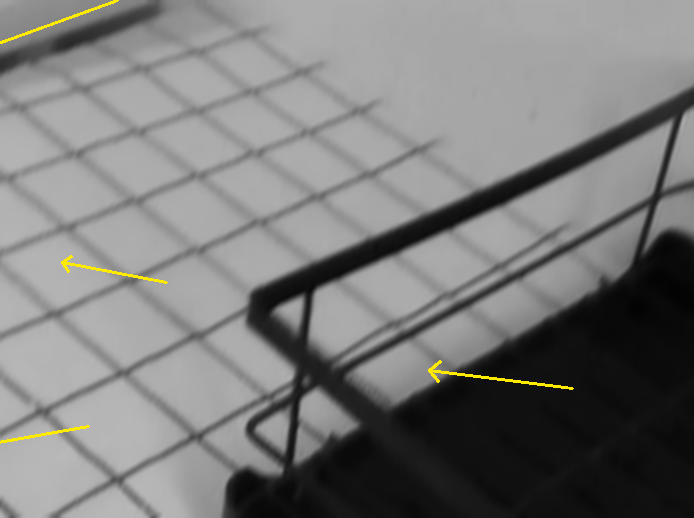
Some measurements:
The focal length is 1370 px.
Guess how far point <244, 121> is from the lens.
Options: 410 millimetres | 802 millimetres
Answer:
802 millimetres
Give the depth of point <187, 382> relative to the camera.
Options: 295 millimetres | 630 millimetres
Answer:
630 millimetres
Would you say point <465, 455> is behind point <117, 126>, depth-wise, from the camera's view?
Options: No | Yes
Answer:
No
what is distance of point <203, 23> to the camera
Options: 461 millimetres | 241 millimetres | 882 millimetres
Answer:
882 millimetres
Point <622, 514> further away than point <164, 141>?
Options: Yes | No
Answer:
No
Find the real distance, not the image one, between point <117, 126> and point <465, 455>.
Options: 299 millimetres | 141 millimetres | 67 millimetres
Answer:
299 millimetres
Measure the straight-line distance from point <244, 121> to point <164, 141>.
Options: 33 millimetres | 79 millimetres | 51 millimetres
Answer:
51 millimetres
